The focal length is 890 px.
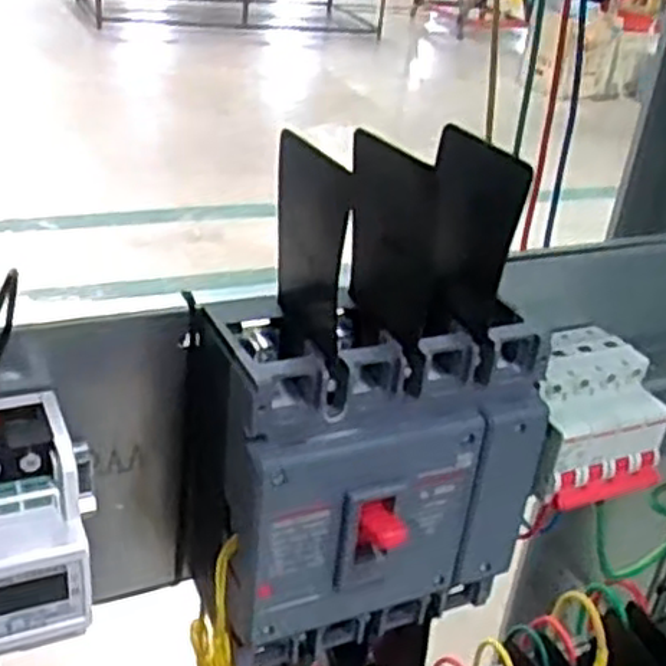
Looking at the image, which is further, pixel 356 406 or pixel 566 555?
pixel 566 555

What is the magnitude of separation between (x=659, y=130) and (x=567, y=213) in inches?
4.08

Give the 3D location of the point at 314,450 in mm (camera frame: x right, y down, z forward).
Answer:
(-7, 47, 356)

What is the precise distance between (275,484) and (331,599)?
7.6 centimetres

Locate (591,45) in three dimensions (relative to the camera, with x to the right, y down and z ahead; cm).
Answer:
(19.4, -21.5, 66.8)

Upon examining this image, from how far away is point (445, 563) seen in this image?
415mm

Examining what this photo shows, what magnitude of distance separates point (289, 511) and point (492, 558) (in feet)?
0.426

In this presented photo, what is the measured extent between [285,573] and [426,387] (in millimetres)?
98

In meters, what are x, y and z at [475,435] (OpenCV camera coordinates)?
(0.062, 0.045, 0.387)

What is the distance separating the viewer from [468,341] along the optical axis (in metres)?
0.379

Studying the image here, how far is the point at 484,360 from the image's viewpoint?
0.380 m

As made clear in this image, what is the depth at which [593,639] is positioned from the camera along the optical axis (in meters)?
0.667

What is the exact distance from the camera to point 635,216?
26.41 inches

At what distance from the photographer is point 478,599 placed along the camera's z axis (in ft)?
1.515

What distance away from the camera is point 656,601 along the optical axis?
2.303 ft

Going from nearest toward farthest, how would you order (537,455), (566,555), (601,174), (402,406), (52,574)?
(52,574) → (402,406) → (537,455) → (601,174) → (566,555)

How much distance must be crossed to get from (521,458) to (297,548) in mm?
112

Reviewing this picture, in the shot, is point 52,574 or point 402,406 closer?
point 52,574

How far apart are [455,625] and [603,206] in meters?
0.487

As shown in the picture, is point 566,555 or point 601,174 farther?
point 566,555

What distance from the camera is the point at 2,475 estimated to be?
338 mm

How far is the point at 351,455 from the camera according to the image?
0.362 meters

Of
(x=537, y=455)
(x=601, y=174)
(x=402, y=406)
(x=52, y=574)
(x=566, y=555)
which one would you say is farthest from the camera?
(x=566, y=555)
